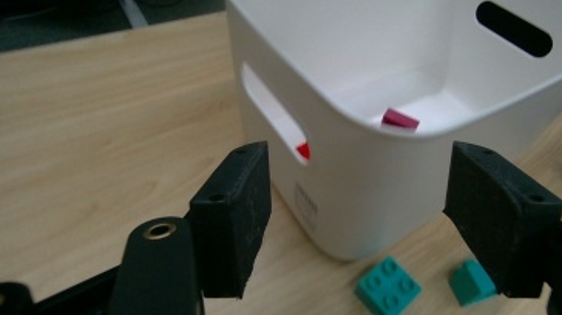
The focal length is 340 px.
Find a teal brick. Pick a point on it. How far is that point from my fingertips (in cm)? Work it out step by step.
Where the fingertips would meet: pixel (356, 171), depth: about 11.4 cm
Teal brick: pixel (388, 291), depth: about 22.1 cm
Forward = object depth - fingertip depth = 22.1 - 11.4 = 10.7 cm
Right of the fingertips: about 3.0 cm
Down from the fingertips: about 8.6 cm
Total distance = sqrt(forward^2 + right^2 + down^2) = sqrt(10.7^2 + 3.0^2 + 8.6^2) = 14.1 cm
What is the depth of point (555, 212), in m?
0.066
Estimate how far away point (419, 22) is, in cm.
36.1
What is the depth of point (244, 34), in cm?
18.7
